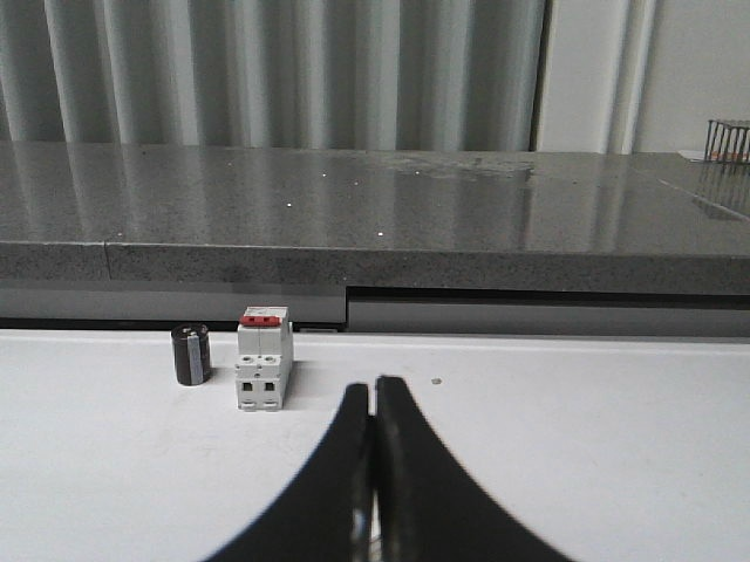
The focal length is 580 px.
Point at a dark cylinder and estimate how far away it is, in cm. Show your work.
Location: (189, 336)
Endpoints: (189, 323), (193, 384)
Apparent size = sqrt((193 - 189)^2 + (384 - 323)^2) = 61 px
Actual size ≈ 5.1 cm
Distance from the camera = focal length * actual size / apparent size = 580 * 5.1 / 61 = 48.5 cm
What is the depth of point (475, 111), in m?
1.09
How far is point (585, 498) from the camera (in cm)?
37.5
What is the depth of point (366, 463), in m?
0.08
